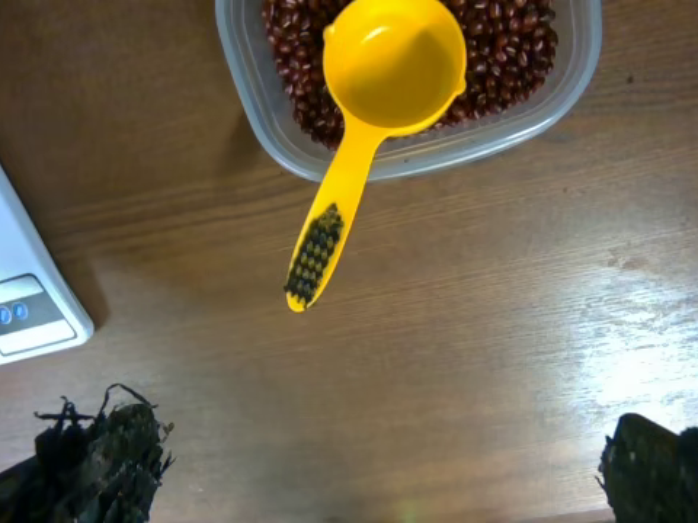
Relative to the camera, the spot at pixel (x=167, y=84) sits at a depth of 11.8 inches.
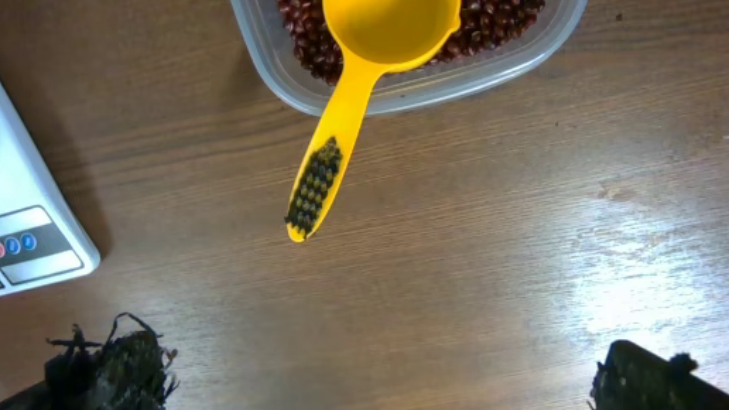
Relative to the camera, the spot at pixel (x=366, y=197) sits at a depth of 12.6 inches.
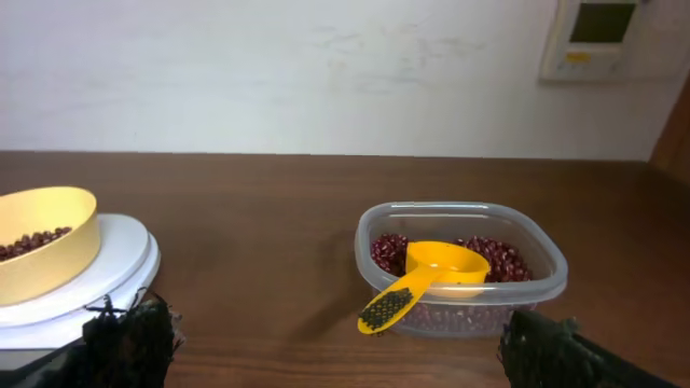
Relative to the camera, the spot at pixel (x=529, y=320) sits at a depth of 3.3 inches.
